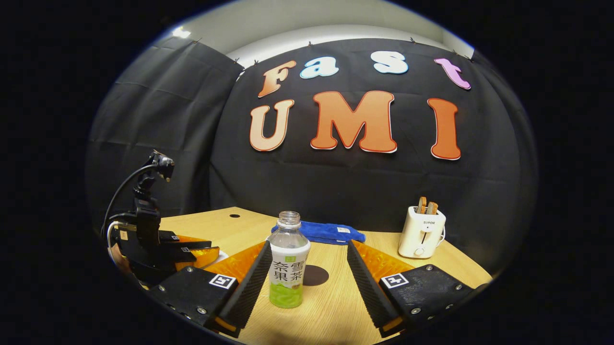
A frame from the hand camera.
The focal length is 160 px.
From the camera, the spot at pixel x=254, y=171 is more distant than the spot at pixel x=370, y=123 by 8.8 in.
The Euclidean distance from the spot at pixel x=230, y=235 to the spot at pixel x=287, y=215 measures 15.0 in.
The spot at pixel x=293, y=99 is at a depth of 26.7 in.
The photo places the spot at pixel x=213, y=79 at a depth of 31.3 in.
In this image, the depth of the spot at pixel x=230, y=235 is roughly 16.8 in.
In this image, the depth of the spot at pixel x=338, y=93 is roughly 22.8 in.
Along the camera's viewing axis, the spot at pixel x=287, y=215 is 6.9 in out.
